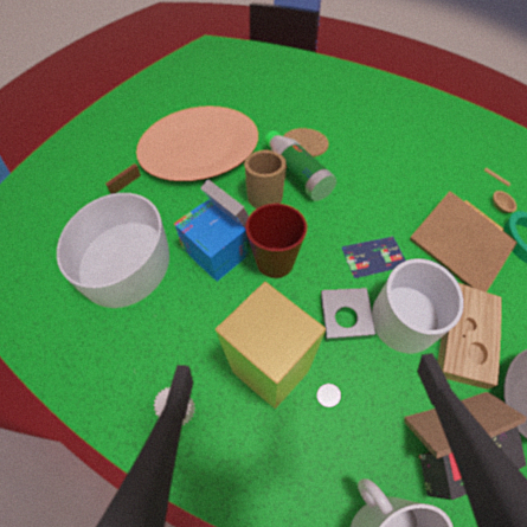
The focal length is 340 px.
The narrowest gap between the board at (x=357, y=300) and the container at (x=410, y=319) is 5 mm.
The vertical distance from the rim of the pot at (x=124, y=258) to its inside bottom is 59 mm.
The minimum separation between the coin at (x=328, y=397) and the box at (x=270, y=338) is 23 mm.
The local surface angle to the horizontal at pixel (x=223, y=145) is 0 deg.
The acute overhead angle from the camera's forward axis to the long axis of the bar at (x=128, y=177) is 43 deg.
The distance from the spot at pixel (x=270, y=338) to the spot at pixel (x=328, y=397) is 153 mm.
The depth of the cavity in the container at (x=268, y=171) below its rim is 68 mm.
